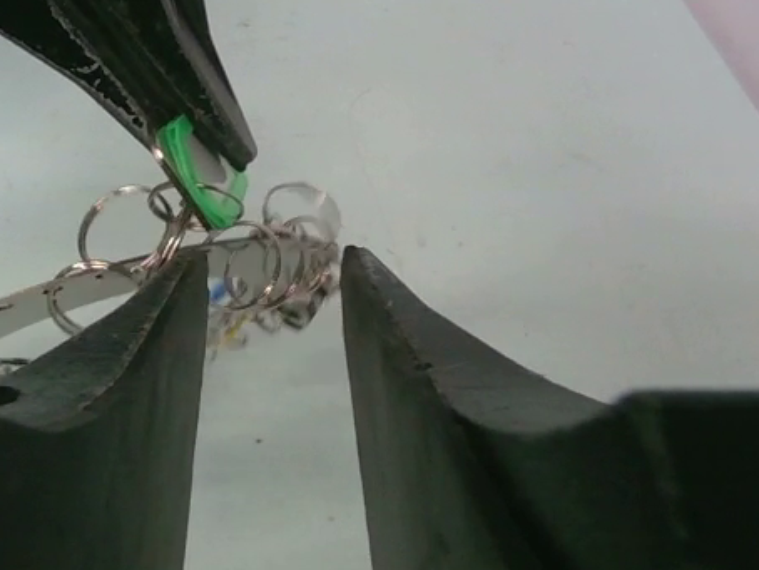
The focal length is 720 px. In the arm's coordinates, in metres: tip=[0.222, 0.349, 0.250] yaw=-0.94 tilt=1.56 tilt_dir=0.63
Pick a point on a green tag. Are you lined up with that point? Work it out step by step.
Green tag: pixel (193, 174)
Spot straight below the gripper: (150, 529)
Gap right in the image ≈ -0.021 m (as if seen from straight overhead; perspective puts the point's pixel right of the landing spot)
Gap up in the image ≈ 0.003 m
Image right, in the arm's axes = (cos(yaw), sin(yaw)) = (cos(-0.94), sin(-0.94)) = (0.590, -0.808)
Image up, in the arm's axes = (-sin(yaw), cos(yaw)) = (0.808, 0.590)
Move = gap right × image right + gap up × image up = -0.021 × (0.590, -0.808) + 0.003 × (0.808, 0.590) = (-0.010, 0.019) m
Goal = tip + move = (0.222, 0.349) + (-0.010, 0.019) = (0.212, 0.368) m
Length of the move = √((-0.010)² + 0.019²) = 0.021 m
Lined up (within 0.02 m)? 0.021 ≥ 0.02, so no
